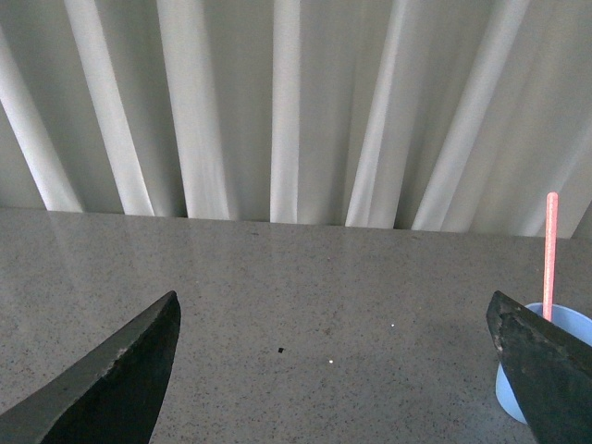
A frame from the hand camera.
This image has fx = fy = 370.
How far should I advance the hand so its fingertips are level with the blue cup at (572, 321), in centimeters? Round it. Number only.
17
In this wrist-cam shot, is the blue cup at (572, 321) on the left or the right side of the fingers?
right
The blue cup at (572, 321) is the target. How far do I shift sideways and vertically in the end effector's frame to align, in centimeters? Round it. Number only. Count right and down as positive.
(25, 18)
